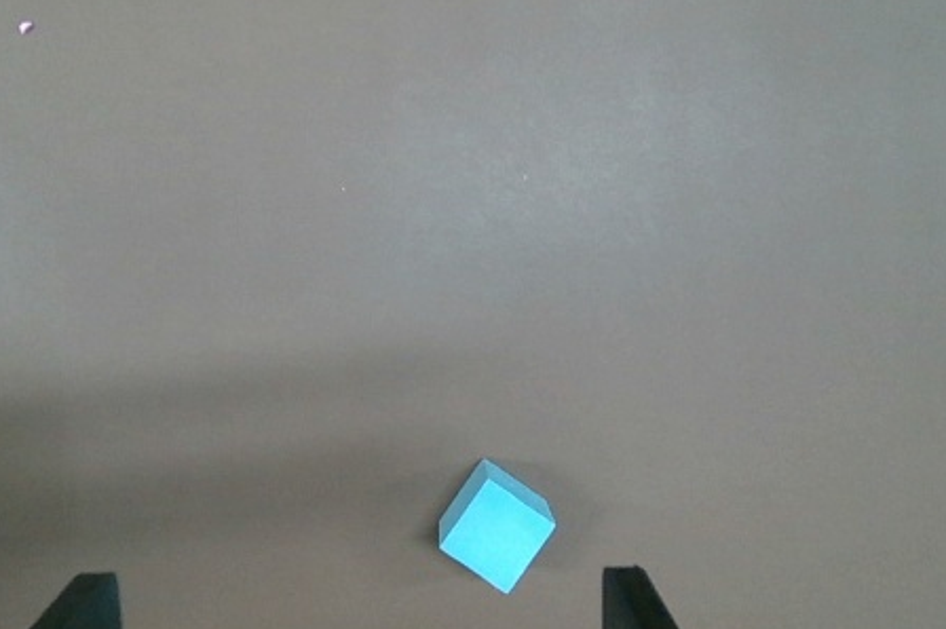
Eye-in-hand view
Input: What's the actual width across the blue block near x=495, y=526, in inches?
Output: 2.6 in
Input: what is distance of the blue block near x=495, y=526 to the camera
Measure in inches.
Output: 22.3 in
